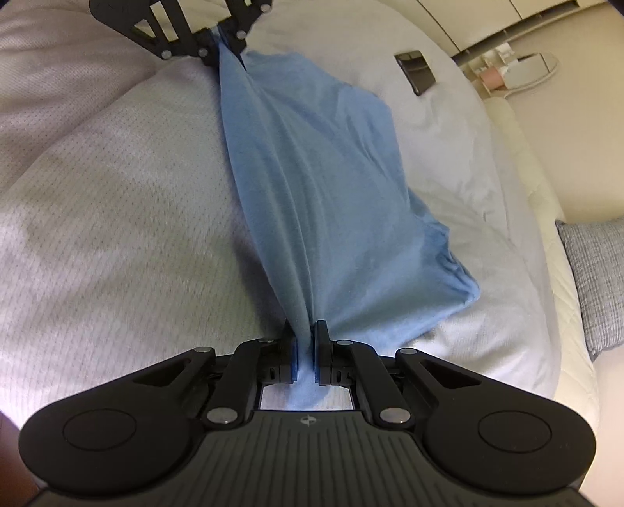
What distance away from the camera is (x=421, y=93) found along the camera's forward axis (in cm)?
37.8

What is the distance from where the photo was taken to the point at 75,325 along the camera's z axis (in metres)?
0.080

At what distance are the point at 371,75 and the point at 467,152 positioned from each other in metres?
0.256

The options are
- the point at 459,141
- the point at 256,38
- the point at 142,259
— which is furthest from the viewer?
the point at 459,141

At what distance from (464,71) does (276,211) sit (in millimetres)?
2268

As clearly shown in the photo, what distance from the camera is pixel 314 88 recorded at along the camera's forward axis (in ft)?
0.805

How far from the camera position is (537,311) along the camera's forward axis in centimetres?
39.0

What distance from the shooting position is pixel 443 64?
1.677ft

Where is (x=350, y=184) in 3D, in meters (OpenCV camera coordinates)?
(0.029, -0.067, 0.224)

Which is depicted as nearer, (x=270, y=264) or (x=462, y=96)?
(x=270, y=264)

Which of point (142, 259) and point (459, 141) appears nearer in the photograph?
point (142, 259)

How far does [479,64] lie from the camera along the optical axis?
146.5 cm

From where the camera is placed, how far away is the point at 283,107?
20.6cm

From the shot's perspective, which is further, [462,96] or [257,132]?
[462,96]

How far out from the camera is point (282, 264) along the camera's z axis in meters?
0.137

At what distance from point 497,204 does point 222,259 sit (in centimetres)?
56.9

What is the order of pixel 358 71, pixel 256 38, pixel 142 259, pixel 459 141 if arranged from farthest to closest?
1. pixel 459 141
2. pixel 358 71
3. pixel 256 38
4. pixel 142 259

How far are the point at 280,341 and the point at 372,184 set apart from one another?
0.605 feet

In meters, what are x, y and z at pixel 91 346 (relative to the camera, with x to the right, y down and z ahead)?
(-0.084, 0.030, 0.083)

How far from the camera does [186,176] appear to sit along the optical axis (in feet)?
0.425

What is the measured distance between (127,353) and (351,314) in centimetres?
12.4

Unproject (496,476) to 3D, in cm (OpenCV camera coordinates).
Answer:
(3.3, 3.8, 3.4)

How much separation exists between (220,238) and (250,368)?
76 mm
